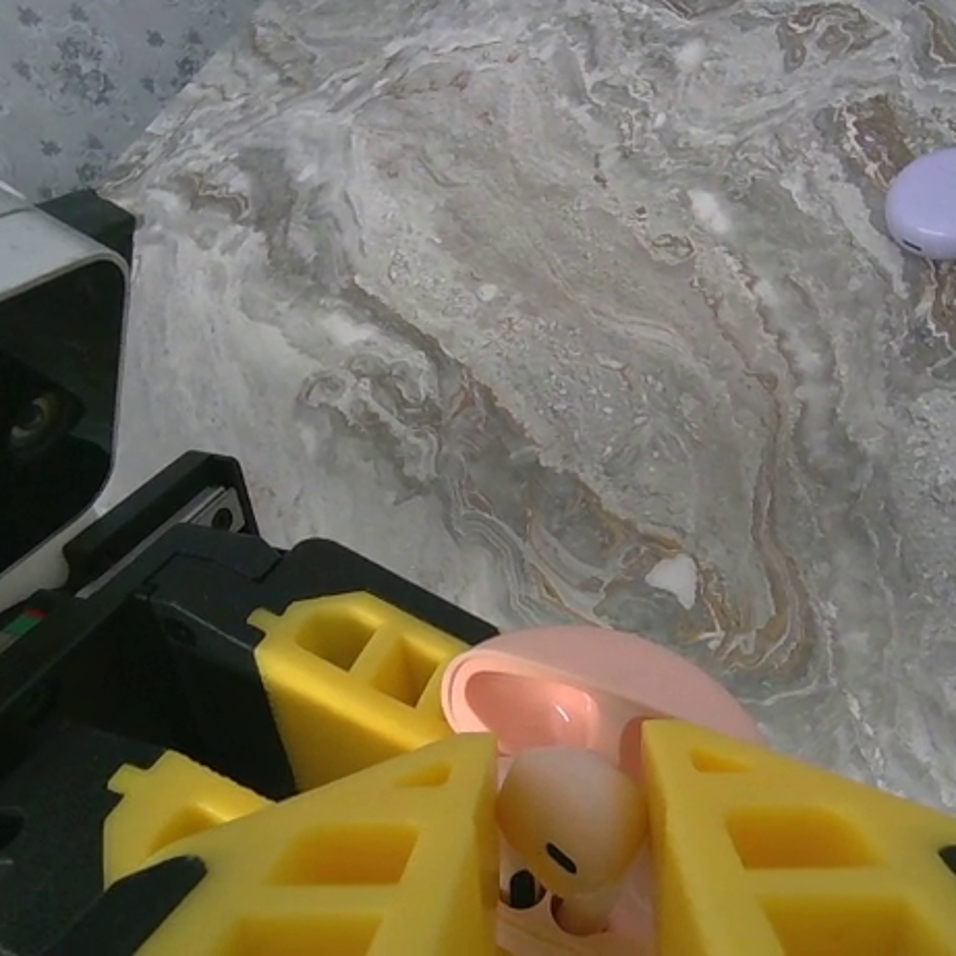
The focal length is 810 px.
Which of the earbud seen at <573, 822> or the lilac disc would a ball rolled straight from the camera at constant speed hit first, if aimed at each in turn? the earbud
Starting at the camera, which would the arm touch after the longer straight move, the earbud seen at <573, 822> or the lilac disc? the lilac disc
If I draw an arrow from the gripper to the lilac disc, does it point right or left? right
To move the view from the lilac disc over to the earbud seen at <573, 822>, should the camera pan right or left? left
